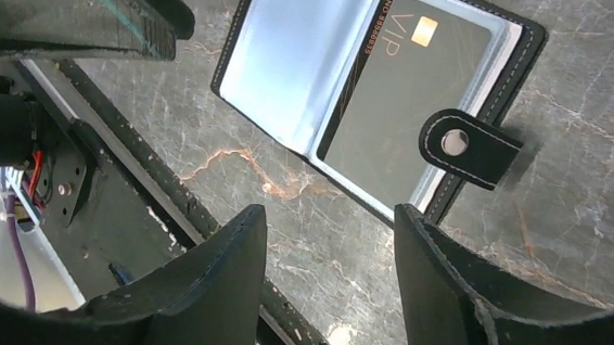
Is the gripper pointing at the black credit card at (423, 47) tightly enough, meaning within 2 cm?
No
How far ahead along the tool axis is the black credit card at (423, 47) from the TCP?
8.0 cm
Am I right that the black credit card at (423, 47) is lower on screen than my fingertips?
No
